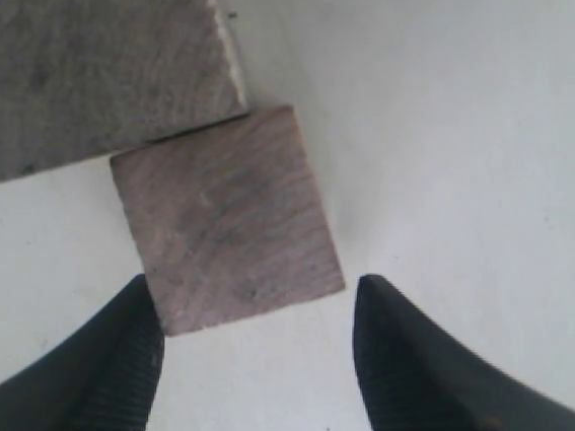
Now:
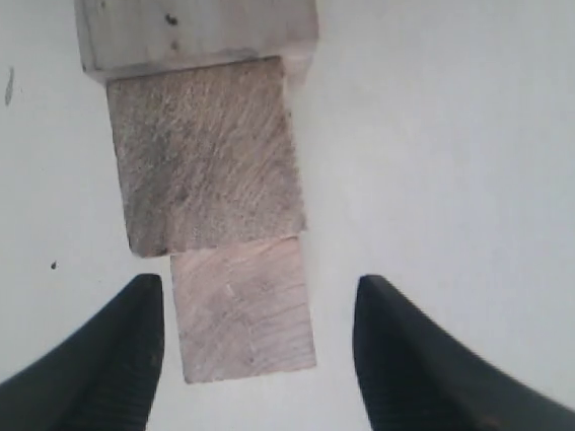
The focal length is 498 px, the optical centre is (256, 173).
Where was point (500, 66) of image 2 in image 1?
out of view
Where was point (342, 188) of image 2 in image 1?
[302, 63]
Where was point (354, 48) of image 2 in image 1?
out of view
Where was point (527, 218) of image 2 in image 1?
[557, 75]
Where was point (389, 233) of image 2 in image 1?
[371, 118]
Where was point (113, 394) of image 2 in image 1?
on the gripper
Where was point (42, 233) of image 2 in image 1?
out of view
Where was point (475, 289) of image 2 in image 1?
[488, 178]
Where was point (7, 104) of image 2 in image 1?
out of view
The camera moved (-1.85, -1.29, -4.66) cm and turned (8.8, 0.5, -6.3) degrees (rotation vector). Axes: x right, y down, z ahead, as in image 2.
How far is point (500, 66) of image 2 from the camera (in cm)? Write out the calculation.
Same point in image 1: out of view, so can't triangulate
Depth by eye: about 18.3 cm
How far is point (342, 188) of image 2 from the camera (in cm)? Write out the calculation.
Same point in image 1: (302, 63)
Lens distortion: small
With the camera's turn undone = (302, 63) rotated by (-8.8, -0.5, 6.3) degrees = (304, 146)
Disparity in y = 146 - 188 = -42 px
Pixels from centre = 146 - 173 = -27 px
Depth = (focal length * move down - pixels from centre * move ahead) / disparity = (498 * (-1.29) - (-27) * (-4.66)) / (-42) = (-642.42 - 125.82) / (-42) = -768.24 / (-42) = 18.3 cm
